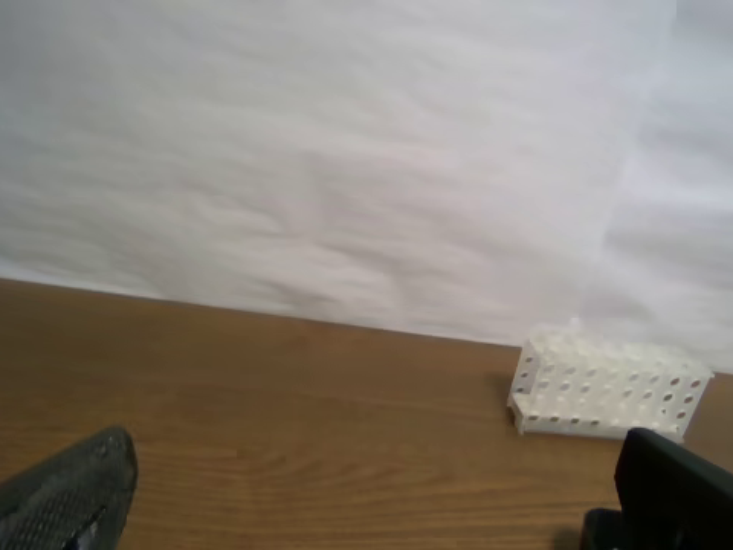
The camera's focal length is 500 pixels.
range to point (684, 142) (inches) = 22.4
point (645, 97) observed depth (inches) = 21.7
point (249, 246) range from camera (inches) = 25.1
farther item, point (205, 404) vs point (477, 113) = point (477, 113)
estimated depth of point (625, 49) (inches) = 21.0
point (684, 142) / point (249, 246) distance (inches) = 21.2
